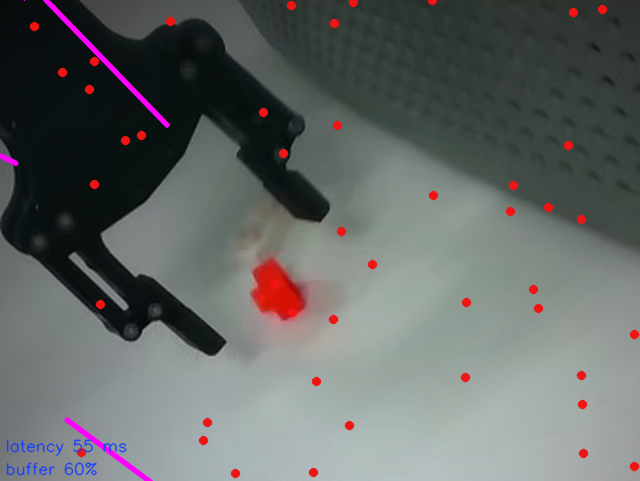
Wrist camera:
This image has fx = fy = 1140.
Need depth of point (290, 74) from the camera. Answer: 506 mm.
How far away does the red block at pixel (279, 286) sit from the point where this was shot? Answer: 397 mm.
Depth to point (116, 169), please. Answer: 335 mm.
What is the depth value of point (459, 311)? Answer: 367 mm.
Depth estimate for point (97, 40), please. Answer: 325 mm.
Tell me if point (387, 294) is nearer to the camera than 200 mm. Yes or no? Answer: No.
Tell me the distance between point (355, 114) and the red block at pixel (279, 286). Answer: 99 mm.
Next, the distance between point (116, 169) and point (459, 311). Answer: 117 mm.
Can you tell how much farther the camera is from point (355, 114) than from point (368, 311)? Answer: 77 mm.
